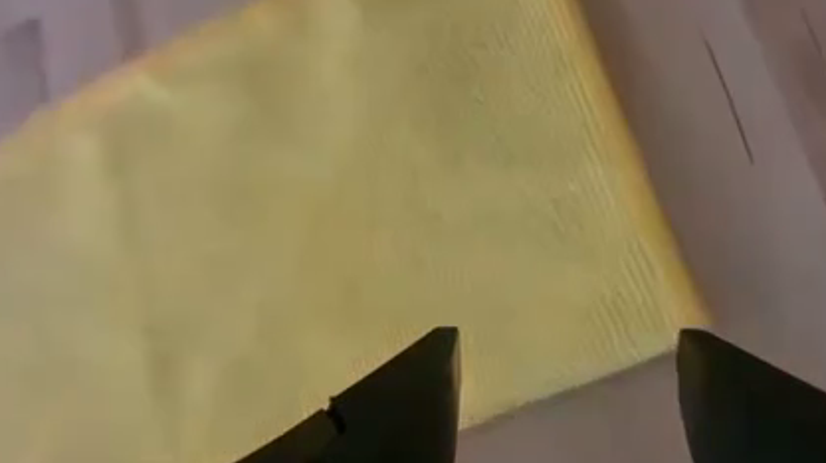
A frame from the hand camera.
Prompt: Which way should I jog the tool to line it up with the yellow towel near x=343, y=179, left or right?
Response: left

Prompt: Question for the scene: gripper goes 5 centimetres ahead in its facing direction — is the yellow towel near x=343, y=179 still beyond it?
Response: Yes

